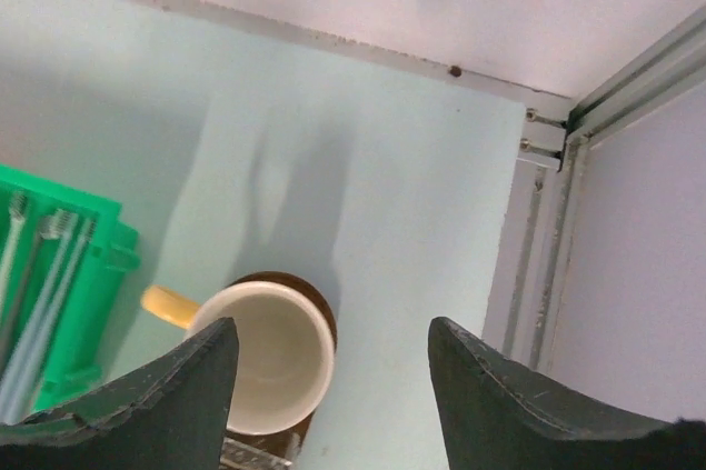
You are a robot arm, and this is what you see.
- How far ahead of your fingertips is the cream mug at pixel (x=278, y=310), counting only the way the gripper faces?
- 75 millimetres
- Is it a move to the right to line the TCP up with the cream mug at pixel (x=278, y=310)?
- no
